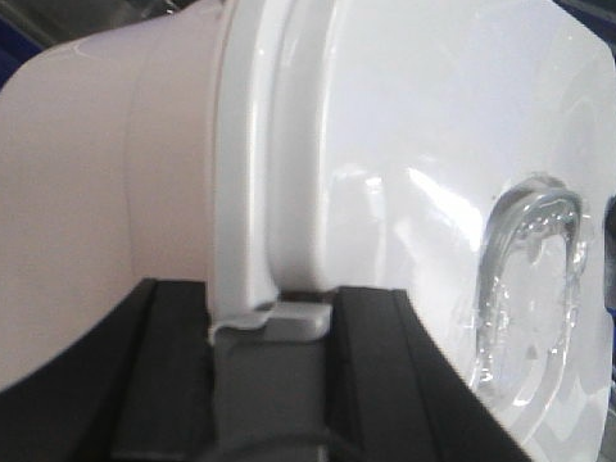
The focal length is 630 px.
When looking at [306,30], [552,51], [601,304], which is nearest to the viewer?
[306,30]

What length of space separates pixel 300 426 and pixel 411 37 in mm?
79

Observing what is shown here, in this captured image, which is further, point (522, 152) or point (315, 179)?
point (522, 152)

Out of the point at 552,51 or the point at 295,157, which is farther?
the point at 552,51

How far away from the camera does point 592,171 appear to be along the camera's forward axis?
24.9 centimetres

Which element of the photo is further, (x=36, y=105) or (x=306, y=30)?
(x=36, y=105)

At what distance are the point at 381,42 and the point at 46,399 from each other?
8.3 centimetres

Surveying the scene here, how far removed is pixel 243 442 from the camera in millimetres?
93

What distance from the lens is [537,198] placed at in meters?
0.187

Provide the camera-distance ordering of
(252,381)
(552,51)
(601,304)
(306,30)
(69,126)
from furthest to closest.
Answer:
(601,304) → (552,51) → (69,126) → (306,30) → (252,381)

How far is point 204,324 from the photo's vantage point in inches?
3.87

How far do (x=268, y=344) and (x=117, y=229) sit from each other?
6.0 cm

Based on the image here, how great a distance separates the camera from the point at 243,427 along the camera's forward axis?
0.300ft

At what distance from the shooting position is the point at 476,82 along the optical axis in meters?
0.155

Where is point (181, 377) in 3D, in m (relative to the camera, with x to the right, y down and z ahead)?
(-0.017, 0.020, 0.086)

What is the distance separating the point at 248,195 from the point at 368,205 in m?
0.023

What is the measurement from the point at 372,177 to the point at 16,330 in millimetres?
115

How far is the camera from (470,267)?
0.538ft

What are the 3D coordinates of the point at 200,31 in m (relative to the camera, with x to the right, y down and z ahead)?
(-0.024, -0.044, 0.136)

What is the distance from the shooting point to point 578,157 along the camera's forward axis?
229 millimetres

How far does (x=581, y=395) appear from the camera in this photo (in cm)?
26.6

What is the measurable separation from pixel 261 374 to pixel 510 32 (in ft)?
0.397

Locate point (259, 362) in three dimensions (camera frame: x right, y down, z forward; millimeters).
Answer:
(-7, 20, 97)
